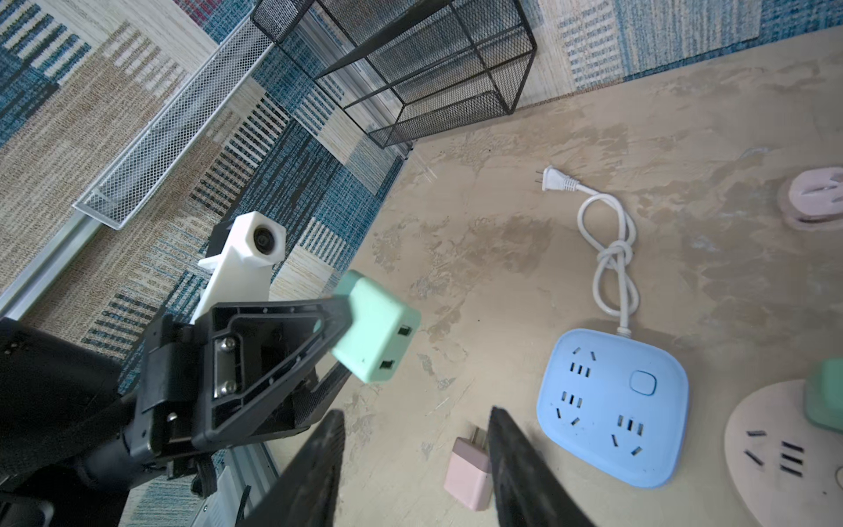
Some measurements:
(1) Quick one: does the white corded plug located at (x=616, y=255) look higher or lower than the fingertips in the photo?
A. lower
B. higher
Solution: B
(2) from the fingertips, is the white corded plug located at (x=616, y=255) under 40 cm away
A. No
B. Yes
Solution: B
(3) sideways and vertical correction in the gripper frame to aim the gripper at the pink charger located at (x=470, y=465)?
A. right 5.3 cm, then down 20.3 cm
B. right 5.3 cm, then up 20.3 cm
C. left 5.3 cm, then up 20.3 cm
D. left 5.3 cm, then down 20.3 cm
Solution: A
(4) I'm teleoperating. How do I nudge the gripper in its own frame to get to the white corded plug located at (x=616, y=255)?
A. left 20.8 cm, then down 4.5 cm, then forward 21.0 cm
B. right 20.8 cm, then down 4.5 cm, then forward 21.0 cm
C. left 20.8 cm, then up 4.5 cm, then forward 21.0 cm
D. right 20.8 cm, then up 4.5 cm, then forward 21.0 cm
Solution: B
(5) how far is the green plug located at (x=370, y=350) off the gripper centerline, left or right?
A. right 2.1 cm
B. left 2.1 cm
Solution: B
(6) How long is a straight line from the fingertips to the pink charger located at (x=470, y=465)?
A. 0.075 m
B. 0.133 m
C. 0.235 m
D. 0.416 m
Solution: C
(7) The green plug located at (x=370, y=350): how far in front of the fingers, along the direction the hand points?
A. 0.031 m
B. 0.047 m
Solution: B
